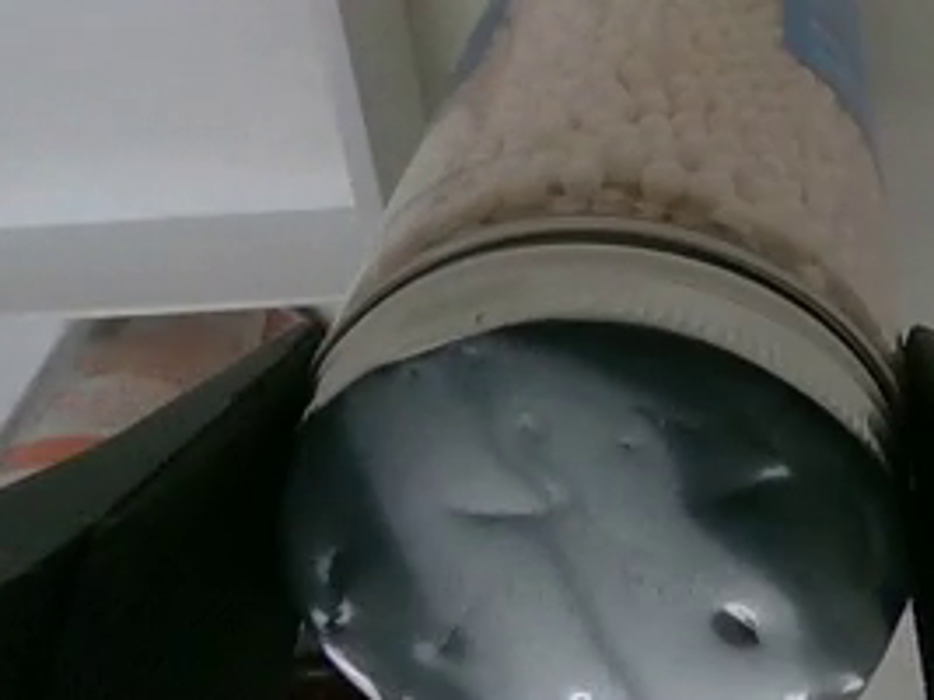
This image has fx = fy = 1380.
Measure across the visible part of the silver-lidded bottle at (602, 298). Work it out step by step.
Physical span: about 5.0 cm
Edge pixels: (349, 311), (884, 284)
Apparent span = sqrt((884 - 349)^2 + (311 - 284)^2) = 536 px
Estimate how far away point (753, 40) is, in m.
0.160
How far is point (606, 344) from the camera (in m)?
0.109
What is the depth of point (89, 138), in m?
0.263
